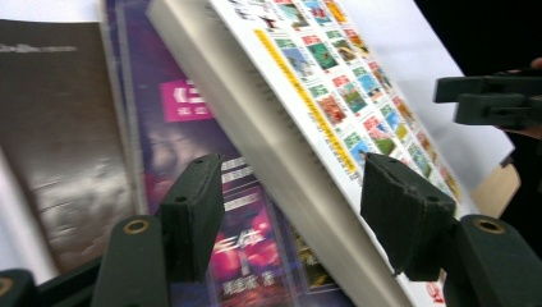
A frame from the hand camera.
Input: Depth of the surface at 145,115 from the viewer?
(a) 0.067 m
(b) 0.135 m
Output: (b)
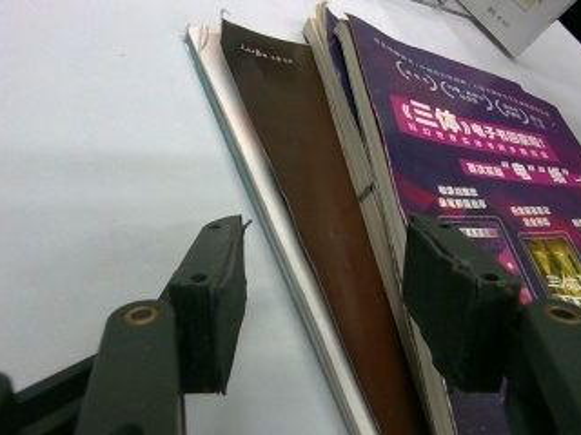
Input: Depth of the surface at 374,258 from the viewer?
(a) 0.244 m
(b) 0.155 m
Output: (b)
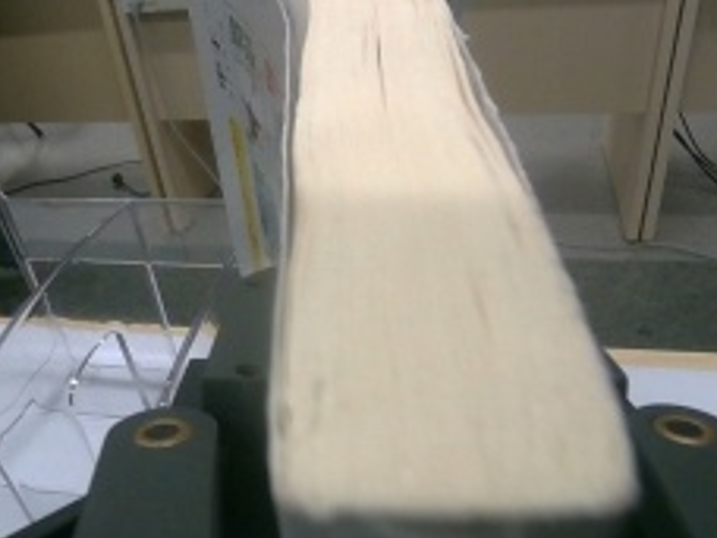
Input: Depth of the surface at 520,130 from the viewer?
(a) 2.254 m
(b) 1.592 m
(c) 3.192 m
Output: (a)
